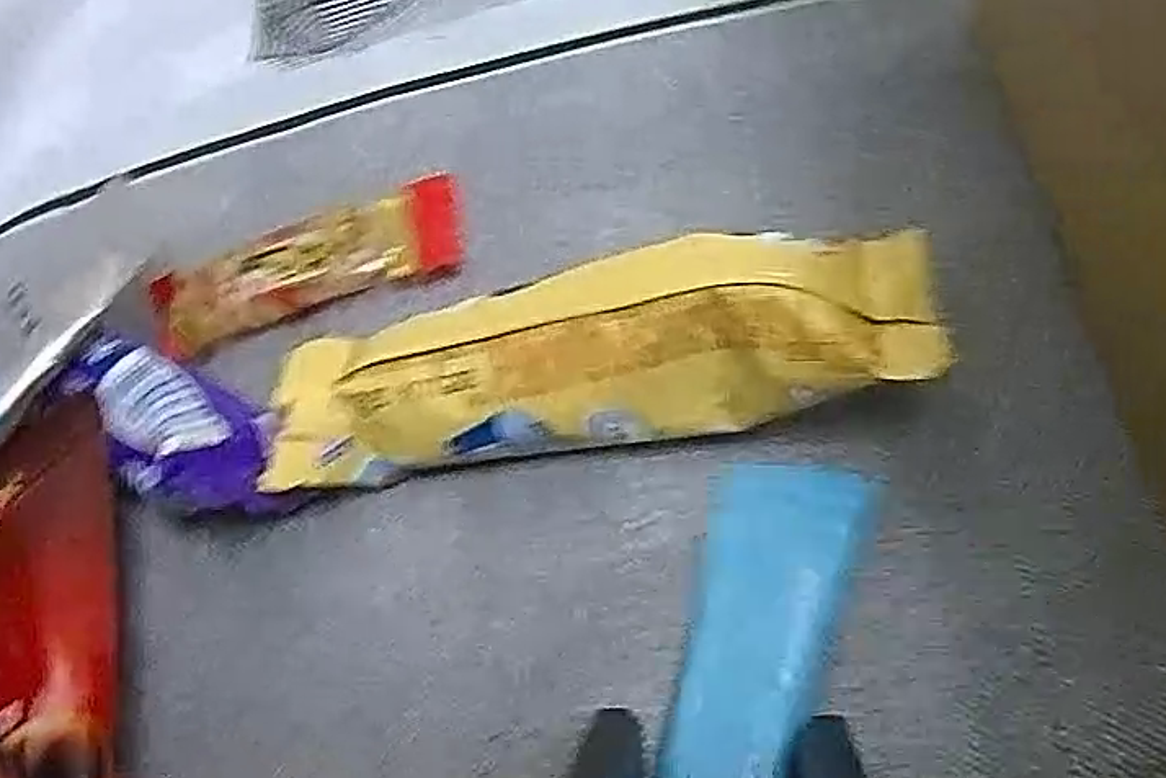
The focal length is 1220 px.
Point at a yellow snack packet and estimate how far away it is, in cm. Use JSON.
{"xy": [701, 332], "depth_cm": 19.3}
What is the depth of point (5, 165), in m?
0.31
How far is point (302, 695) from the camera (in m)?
0.19
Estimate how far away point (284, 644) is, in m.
0.20
